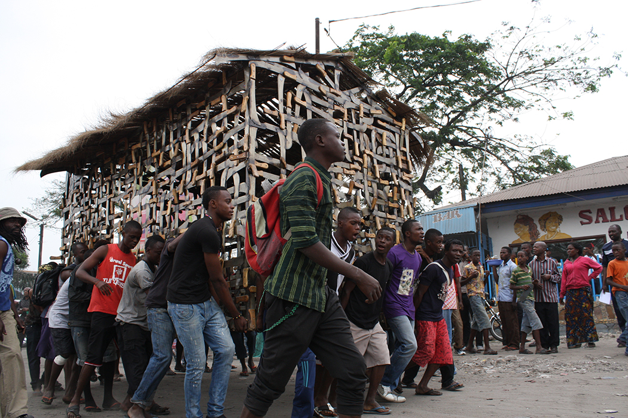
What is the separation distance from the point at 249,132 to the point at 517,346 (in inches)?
248

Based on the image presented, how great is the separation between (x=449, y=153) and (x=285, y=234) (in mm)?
18317

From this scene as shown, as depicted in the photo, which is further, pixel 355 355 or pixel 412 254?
pixel 412 254

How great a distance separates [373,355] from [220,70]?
3.64 m

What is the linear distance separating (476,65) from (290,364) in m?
17.5

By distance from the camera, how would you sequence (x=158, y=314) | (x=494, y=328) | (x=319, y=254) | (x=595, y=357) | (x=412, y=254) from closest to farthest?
(x=319, y=254), (x=158, y=314), (x=412, y=254), (x=595, y=357), (x=494, y=328)

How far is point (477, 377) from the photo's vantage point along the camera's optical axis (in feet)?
19.8

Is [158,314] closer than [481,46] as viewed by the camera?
Yes

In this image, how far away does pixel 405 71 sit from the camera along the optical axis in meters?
18.2

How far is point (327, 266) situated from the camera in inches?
97.5

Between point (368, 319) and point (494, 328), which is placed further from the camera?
point (494, 328)

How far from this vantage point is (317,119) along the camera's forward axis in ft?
9.11

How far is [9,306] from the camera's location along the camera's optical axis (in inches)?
155

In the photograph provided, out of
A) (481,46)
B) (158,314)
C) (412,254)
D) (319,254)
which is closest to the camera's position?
(319,254)

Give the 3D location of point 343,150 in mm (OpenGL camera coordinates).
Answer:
(171, 348, -2859)

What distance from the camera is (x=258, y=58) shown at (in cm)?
548

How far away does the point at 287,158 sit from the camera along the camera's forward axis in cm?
829

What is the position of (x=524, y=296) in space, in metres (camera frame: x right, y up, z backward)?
(3.45, -1.43, -7.92)

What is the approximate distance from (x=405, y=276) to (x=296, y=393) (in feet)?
6.29

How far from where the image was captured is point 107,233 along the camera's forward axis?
7668 millimetres

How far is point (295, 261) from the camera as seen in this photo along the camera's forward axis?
8.48ft

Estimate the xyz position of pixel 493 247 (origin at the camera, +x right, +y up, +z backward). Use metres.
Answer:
(6.14, -1.32, -16.52)

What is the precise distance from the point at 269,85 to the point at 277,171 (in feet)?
6.79
